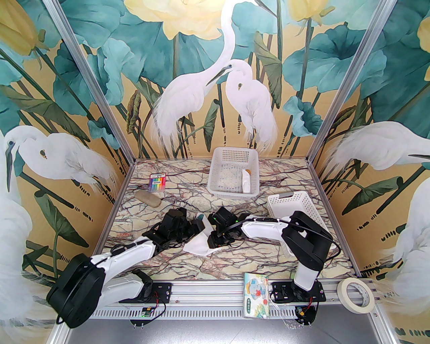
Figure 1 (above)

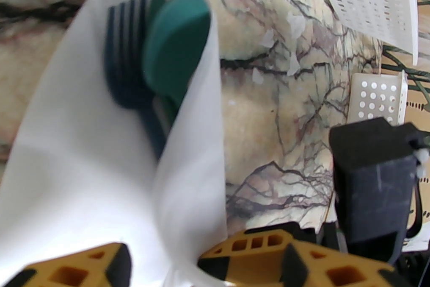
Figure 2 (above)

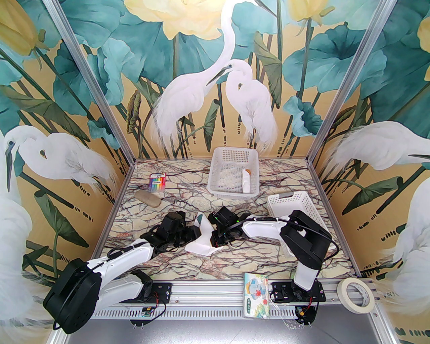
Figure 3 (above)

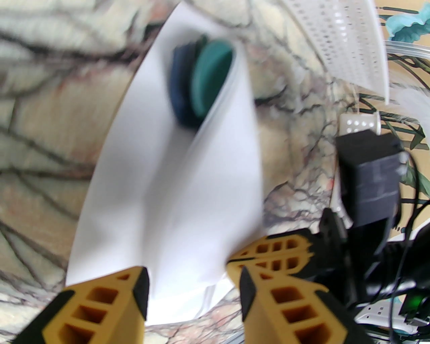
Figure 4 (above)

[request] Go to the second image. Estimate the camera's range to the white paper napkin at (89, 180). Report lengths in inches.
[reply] About 4 inches
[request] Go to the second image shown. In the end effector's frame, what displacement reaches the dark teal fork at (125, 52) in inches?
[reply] 1 inch to the left, 2 inches up and 2 inches forward
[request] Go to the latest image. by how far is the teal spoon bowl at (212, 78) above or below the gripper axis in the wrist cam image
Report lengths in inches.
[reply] 3 inches up
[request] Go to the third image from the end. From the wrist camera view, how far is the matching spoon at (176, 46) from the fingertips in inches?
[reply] About 3 inches
